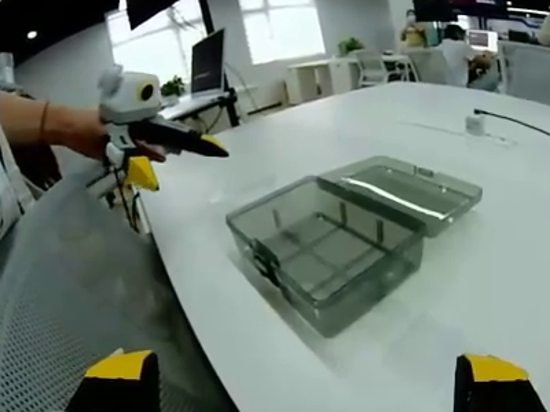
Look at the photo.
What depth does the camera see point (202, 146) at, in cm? ~40.2 centimetres
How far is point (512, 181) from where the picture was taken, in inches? ~12.2 inches
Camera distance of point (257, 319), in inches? ~9.2 inches
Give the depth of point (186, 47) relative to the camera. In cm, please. ~428.8 centimetres
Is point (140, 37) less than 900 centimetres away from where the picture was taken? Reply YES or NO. YES
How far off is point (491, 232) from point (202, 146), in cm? ~38.2 centimetres
